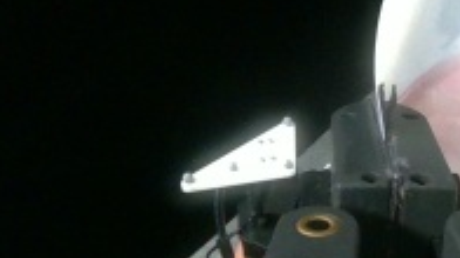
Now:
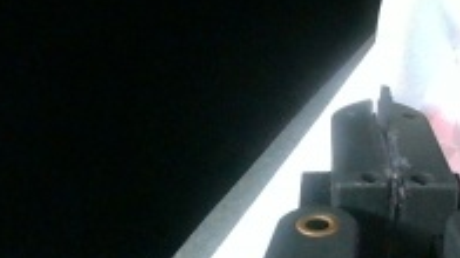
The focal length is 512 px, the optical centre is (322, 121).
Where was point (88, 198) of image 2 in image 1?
[235, 89]
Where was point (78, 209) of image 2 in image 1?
[226, 99]
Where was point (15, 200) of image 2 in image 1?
[178, 81]
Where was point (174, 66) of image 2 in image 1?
out of view
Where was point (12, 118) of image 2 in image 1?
[185, 8]
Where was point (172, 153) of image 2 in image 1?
[310, 61]
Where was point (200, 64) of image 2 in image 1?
out of view
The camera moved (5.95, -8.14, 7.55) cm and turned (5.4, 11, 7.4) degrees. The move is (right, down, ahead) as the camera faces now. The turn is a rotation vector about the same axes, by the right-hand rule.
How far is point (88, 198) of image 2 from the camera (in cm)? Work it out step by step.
In image 1: (235, 89)
Lens distortion: small
Without the rotation = (235, 89) rotated by (-5.4, -11, -7.4) degrees = (129, 156)
Disparity in y = 156 - 198 = -42 px
Pixels from centre = 156 - 121 = 35 px
Depth = (focal length * move down - pixels from centre * move ahead) / disparity = (512 * (-8.14) - 35 * 7.55) / (-42) = (-4167.68 - 264.25) / (-42) = -4431.93 / (-42) = 105.5 cm
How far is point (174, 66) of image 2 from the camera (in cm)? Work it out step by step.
In image 1: out of view, so can't triangulate
Depth ~ 108.7 cm
